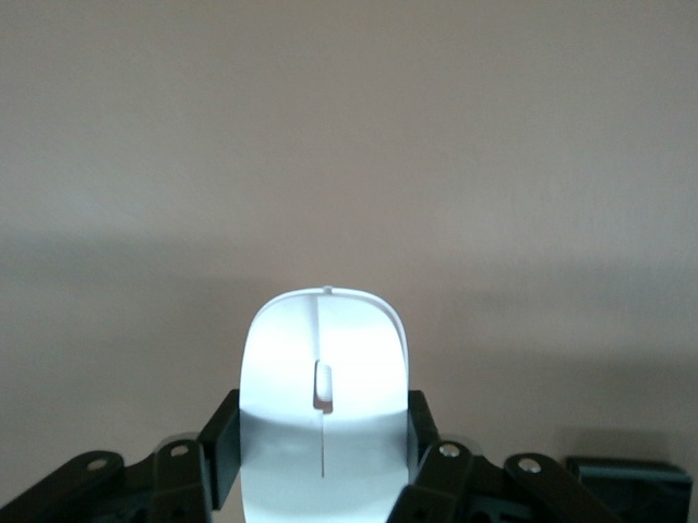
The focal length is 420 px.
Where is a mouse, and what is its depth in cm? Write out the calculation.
Position in the image: (325, 369)
Opposite edges: (240, 404), (407, 404)
Size in pixels = 407 - 240 = 167 px
Real size: about 5.3 cm
Depth = focal length * real size / size in pixels = 420 * 5.3 / 167 = 13.3 cm
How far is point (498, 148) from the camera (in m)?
0.263
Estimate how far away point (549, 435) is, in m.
0.275
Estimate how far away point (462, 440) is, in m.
0.273
